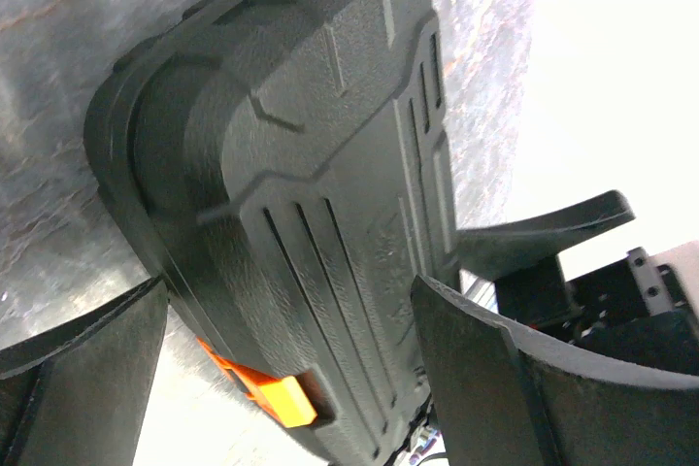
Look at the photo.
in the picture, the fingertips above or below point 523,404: above
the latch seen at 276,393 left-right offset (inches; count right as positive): -0.2
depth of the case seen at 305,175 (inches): 4.8
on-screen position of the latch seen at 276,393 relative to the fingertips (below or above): below
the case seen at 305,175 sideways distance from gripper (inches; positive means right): +0.2
